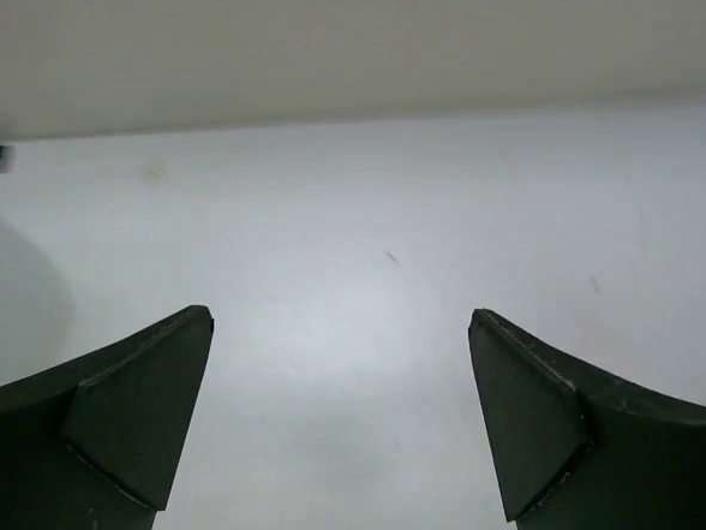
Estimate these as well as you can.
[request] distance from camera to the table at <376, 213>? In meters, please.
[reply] 0.476
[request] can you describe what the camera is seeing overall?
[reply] the view is mostly a plain white surface with a few faint scratches and marks, and a beige-grey band runs across the top. two black gripper fingers reach in from the lower corners, and a small bit of something dark shows at the left edge.
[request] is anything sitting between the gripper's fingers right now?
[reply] no, there's only the bare white surface between the two fingers.
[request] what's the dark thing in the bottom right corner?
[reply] one of the gripper's black fingers
